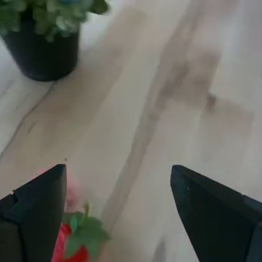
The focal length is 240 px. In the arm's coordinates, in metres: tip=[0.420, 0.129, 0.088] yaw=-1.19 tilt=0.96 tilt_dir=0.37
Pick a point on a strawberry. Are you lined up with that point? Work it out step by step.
Strawberry: pixel (74, 239)
Where the gripper would land if lowered straight down: (111, 220)
Gap right in the image ≈ -0.026 m
Gap up in the image ≈ -0.014 m
Image right, in the arm's axes = (cos(yaw), sin(yaw)) = (cos(-1.19), sin(-1.19)) = (0.372, -0.928)
Image up, in the arm's axes = (-sin(yaw), cos(yaw)) = (0.928, 0.372)
Move = gap right · image right + gap up · image up = -0.026 · (0.372, -0.928) + (-0.014) · (0.928, 0.372) = (-0.023, 0.019) m
Target = tip + move = (0.420, 0.129) + (-0.023, 0.019) = (0.397, 0.148) m
Distance to move = √((-0.023)² + 0.019²) = 0.030 m
Lined up (within 0.02 m)? 0.030 ≥ 0.02, so no
